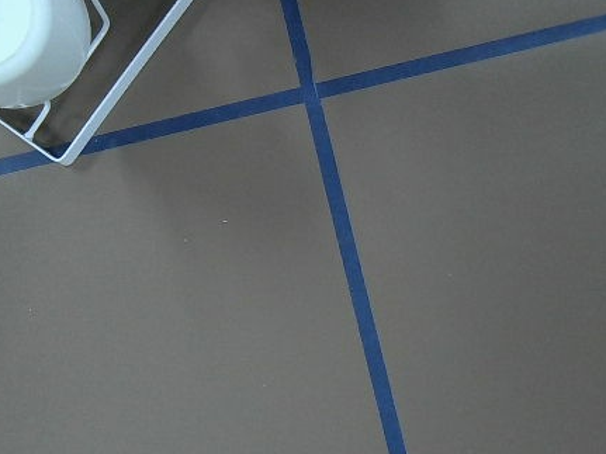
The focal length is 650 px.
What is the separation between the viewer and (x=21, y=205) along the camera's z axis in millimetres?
398

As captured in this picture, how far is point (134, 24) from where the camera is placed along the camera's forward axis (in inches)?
15.79

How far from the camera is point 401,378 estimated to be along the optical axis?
387 millimetres

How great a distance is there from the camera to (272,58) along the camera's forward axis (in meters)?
0.401

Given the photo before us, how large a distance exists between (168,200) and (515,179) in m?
0.210

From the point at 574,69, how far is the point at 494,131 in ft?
0.201

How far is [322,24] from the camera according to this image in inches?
15.81

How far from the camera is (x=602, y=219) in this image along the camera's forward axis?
0.391m

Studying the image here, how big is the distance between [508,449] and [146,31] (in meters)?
0.332

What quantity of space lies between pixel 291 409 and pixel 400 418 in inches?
2.54

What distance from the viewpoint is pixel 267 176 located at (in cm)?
39.6

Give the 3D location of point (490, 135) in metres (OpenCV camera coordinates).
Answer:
(0.113, -0.055, 0.396)

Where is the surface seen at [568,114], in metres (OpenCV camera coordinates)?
(0.160, -0.068, 0.396)

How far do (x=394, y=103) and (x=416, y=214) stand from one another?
69mm

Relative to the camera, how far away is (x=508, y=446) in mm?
384

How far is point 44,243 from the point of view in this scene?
0.396 meters

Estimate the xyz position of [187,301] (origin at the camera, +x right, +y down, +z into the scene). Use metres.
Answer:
(-0.070, 0.045, 0.392)

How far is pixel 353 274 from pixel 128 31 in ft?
0.663
